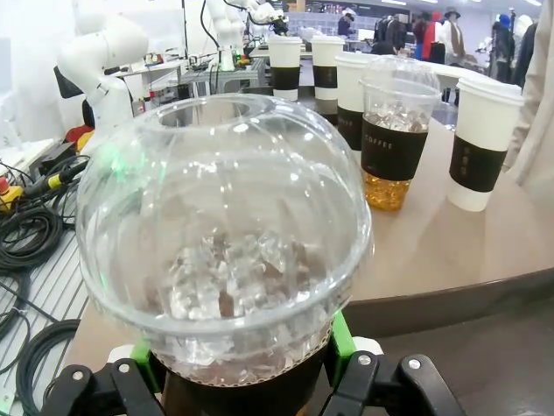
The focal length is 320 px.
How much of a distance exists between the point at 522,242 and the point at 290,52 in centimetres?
62.4

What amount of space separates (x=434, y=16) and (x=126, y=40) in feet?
20.253

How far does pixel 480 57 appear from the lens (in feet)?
14.247

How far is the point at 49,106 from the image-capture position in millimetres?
2660

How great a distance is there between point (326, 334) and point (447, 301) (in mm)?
167

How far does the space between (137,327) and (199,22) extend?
109.48 inches

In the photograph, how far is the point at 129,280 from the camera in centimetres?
7.2

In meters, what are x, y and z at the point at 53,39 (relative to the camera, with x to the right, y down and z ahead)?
(-2.400, -1.834, 2.446)

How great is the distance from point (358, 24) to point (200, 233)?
6.937 meters

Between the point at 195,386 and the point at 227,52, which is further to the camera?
the point at 227,52

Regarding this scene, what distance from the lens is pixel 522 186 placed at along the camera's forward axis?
435 millimetres

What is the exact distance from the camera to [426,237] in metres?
0.322

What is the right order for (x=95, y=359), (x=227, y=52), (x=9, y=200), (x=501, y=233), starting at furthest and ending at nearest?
1. (x=227, y=52)
2. (x=9, y=200)
3. (x=501, y=233)
4. (x=95, y=359)

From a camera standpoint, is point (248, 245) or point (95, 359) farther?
point (95, 359)

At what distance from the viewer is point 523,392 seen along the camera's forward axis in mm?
153

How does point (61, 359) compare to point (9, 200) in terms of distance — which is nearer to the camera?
point (61, 359)

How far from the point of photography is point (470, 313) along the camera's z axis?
8.66 inches

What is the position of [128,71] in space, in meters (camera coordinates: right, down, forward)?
(-1.129, -1.046, 2.072)

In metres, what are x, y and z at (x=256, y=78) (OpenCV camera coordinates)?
(-0.148, -0.957, 2.203)

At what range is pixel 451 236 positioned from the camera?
1.058 feet

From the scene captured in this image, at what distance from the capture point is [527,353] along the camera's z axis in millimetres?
182

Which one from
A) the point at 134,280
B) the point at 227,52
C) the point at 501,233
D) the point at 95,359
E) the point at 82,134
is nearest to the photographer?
the point at 134,280

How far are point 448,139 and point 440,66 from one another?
1.890 meters
